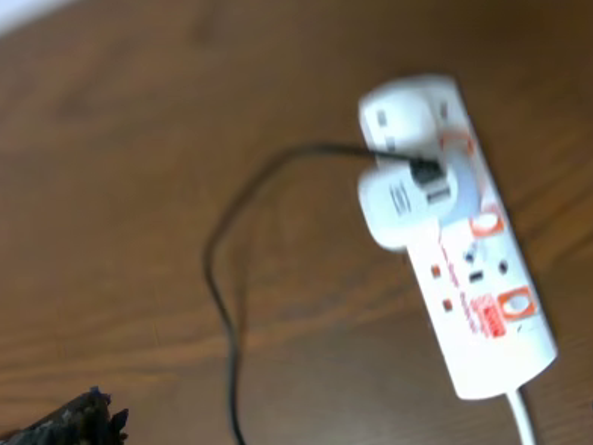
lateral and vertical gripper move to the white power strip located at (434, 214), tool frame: Right: 5.2 cm, down: 3.3 cm.
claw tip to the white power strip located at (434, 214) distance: 20.2 cm.
